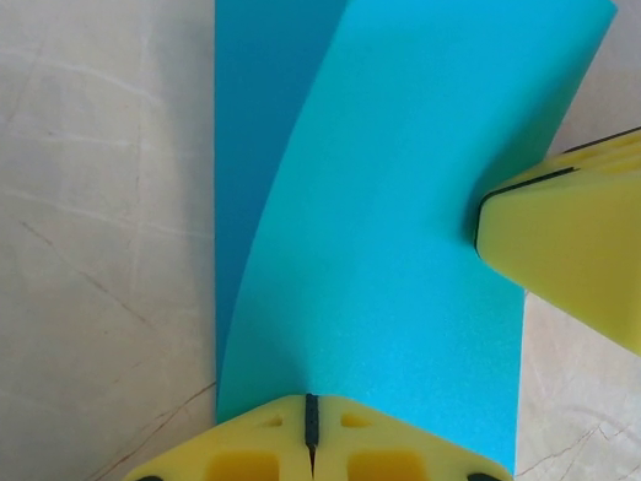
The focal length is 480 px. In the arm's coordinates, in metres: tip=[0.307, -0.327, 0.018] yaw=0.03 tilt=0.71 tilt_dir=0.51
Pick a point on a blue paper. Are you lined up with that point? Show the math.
Blue paper: at (464, 46)
Where the gripper would land, going straight down: (304, 417)
Gap right in the image ≈ 0.039 m
Gap up in the image ≈ 0.075 m
Image right, in the arm's axes = (cos(yaw), sin(yaw)) = (cos(0.03), sin(0.03)) = (1.000, 0.030)
Image up, in the arm's axes = (-sin(yaw), cos(yaw)) = (-0.030, 1.000)
Move = gap right × image right + gap up × image up = 0.039 × (1.000, 0.030) + 0.075 × (-0.030, 1.000) = (0.037, 0.076) m
New position = tip + move = (0.307, -0.327) + (0.037, 0.076) = (0.344, -0.251) m
Distance to move = √(0.037² + 0.076²) = 0.085 m
Lined up (within 0.02 m)? 0.085 ≥ 0.02, so no
